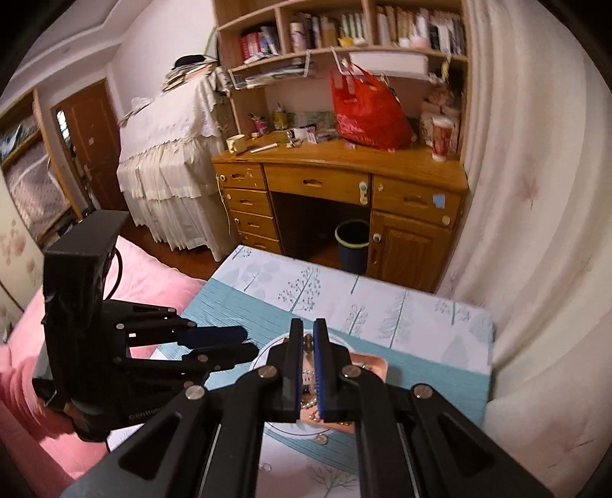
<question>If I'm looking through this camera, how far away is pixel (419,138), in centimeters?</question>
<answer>90.7 cm or so.</answer>
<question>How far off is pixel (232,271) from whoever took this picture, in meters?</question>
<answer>Close to 0.570 m.</answer>
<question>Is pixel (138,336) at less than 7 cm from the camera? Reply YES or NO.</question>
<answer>NO.</answer>
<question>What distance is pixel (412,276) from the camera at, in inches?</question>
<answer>39.0 in, roughly.</answer>
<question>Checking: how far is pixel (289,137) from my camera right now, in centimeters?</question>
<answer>The depth is 108.2 cm.</answer>
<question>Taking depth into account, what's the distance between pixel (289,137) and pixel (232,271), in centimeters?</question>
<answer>approx 85.0 cm</answer>
